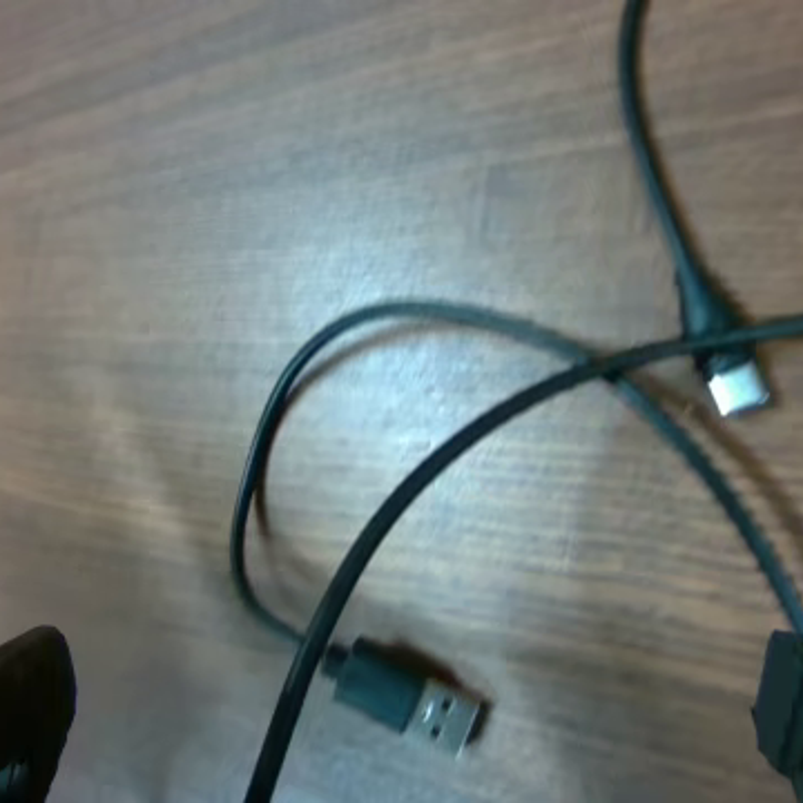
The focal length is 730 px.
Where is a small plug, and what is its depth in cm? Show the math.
Pixel: (402, 692)
Endpoints: (328, 651), (477, 732)
Apparent size = √((477 − 328)² + (732 − 651)²) = 170 px
True size ≈ 3.7 cm
Distance = focal length × true size ÷ apparent size = 730 × 3.7 ÷ 170 = 15.9 cm
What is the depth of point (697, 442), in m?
0.14
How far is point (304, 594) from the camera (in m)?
0.17
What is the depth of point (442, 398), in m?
0.16
